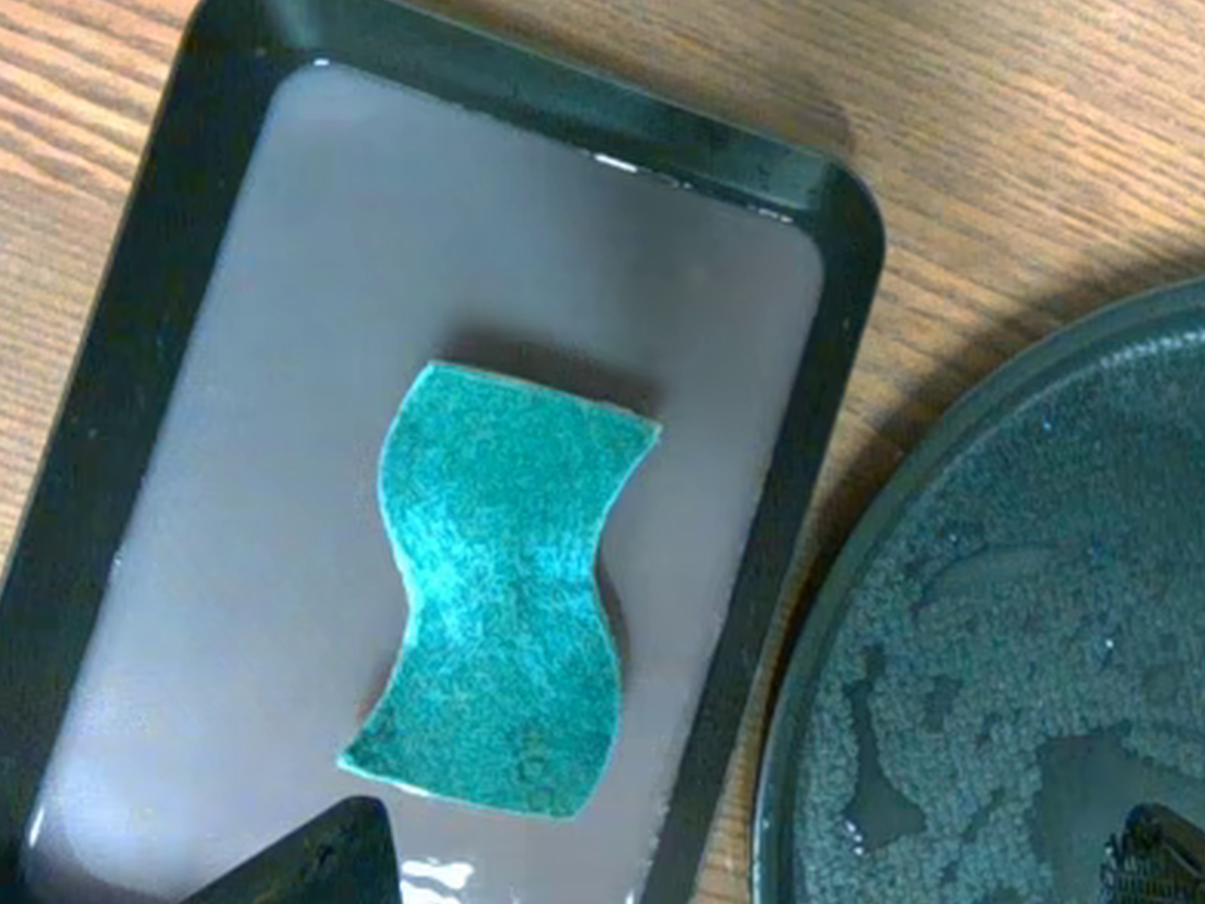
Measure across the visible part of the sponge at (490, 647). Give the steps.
True size ~ 11.3 cm
Edges: (470, 800), (527, 383)
Size in the image = sqrt((527 - 470)**2 + (800 - 383)**2) = 421 px
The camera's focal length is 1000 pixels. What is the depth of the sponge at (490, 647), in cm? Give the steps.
Depth = focal length * true size / size in the image = 1000 * 11.3 / 421 = 26.8 cm
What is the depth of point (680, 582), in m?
0.305
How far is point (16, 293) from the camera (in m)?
0.276
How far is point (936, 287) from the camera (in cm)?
32.1
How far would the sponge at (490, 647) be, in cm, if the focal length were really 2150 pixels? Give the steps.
Depth = focal length * true size / size in the image = 2150 * 11.3 / 421 = 57.7 cm
